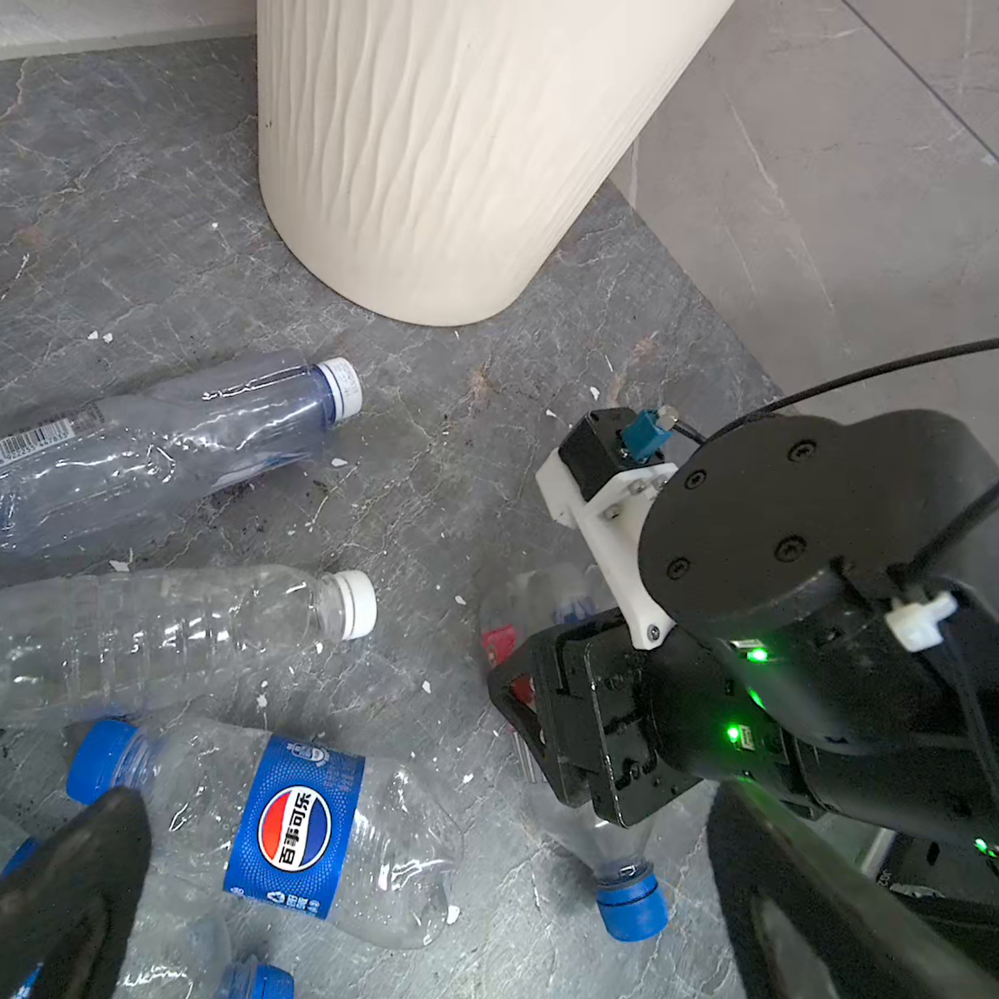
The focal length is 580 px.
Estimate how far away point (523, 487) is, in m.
0.385
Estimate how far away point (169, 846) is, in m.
0.216
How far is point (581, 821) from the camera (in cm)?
28.7
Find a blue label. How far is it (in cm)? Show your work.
Position in the image: (285, 868)
Edge pixels: (244, 810), (348, 840)
Size in pixels = √((348 - 244)² + (840 - 810)²) = 108 px
Physical size ≈ 4.1 cm
Depth = focal length × physical size / size in pixels = 580 × 4.1 / 108 = 22.0 cm
